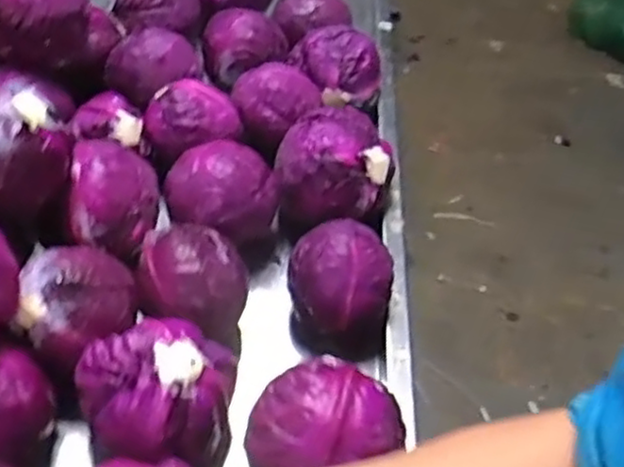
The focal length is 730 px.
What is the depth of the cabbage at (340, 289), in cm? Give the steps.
Endpoints: (343, 218), (343, 343)
Physical size ≈ 11.0 cm
Size in the image = 343 − 218 = 125 px
Distance from the camera = focal length × physical size ÷ size in the image = 730 × 11.0 ÷ 125 = 64.2 cm
